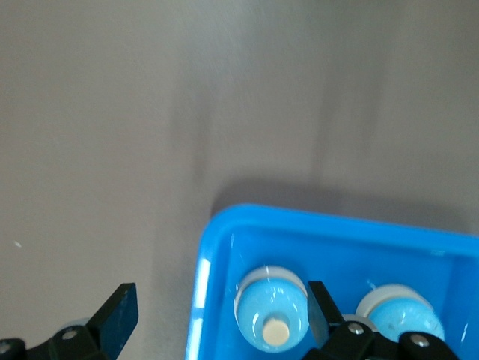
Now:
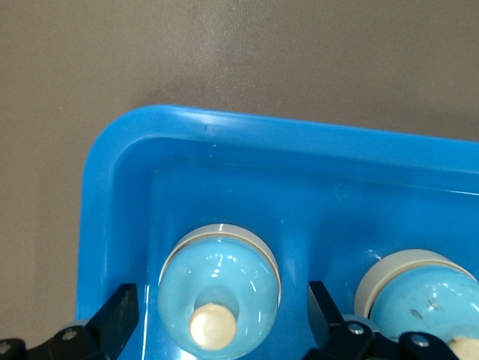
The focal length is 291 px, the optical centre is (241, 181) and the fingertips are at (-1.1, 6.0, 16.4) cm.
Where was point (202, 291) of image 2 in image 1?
[267, 312]
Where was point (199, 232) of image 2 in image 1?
[260, 272]
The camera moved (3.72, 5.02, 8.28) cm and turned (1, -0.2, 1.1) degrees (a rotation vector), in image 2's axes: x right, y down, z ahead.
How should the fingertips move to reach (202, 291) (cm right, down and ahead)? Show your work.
Match in image 1: (267, 312)
Lens distortion: small
Corrected for the turn = (267, 312) rotated by (-1, 0.2, -1.1) degrees = (271, 318)
Shift in x = 271 − 202 = 69 px
Pixels from centre = 271 − 241 = 30 px
Depth = (focal length × move right − pixels from centre × move ahead) ÷ shift = (291 × 3.72 − 30 × 8.28) ÷ 69 = (1082.52 − 248.4) ÷ 69 = 834.12 ÷ 69 = 12.1 cm
Right of the camera = (x − centre x) × depth ÷ focal length = (202 − 241) × 12.1 ÷ 291 = -1.6 cm
Down from the camera = (y − centre y) × depth ÷ focal length = (291 − 181) × 12.1 ÷ 291 = 4.6 cm
Offset = (right, down, depth) − fingertips = (-1.6, 4.6, 12.1) − (-1.1, 6.0, 16.4) = (-0.5, -1.4, -4.3) cm
Between the fingers? no
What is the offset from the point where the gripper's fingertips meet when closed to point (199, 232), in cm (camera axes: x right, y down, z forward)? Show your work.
Match in image 1: (260, 272)
Lens distortion: small
Corrected for the turn = (260, 272) rotated by (-1, 0.2, -1.1) degrees = (263, 277)
Shift in x = 263 − 199 = 64 px
Pixels from centre = 263 − 241 = 22 px
Depth = (focal length × move right − pixels from centre × move ahead) ÷ shift = (291 × 3.72 − 22 × 8.28) ÷ 64 = (1082.52 − 182.16) ÷ 64 = 900.36 ÷ 64 = 14.1 cm
Right of the camera = (x − centre x) × depth ÷ focal length = (199 − 241) × 14.1 ÷ 291 = -2.0 cm
Down from the camera = (y − centre y) × depth ÷ focal length = (232 − 181) × 14.1 ÷ 291 = 2.5 cm
Offset = (right, down, depth) − fingertips = (-2.0, 2.5, 14.1) − (-1.1, 6.0, 16.4) = (-0.9, -3.5, -2.3) cm
Between the fingers? no
